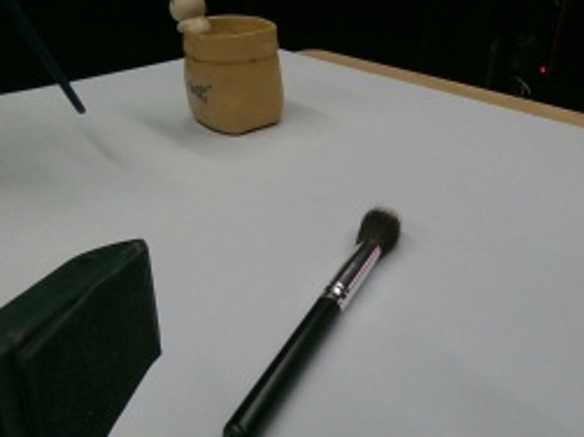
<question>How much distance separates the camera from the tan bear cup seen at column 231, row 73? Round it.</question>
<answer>The camera is 0.38m from the tan bear cup seen at column 231, row 73.</answer>
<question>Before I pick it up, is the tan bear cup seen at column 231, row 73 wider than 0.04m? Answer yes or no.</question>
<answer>yes</answer>
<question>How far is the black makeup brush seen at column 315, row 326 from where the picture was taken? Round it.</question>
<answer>I'd estimate 0.20m.</answer>
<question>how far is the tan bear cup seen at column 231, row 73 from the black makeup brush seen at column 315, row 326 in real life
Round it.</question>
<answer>Around 0.25m.</answer>
